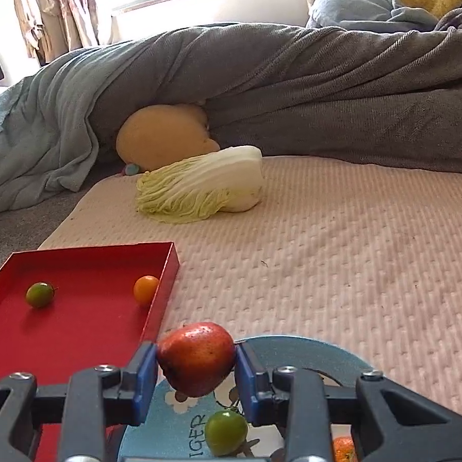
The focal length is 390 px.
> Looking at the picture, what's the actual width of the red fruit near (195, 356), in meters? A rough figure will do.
0.03
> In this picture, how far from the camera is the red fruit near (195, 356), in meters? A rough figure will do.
0.13
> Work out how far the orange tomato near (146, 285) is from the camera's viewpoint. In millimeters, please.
399
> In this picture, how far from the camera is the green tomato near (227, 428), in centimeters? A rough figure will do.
25
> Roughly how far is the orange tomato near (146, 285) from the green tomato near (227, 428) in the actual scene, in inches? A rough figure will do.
7
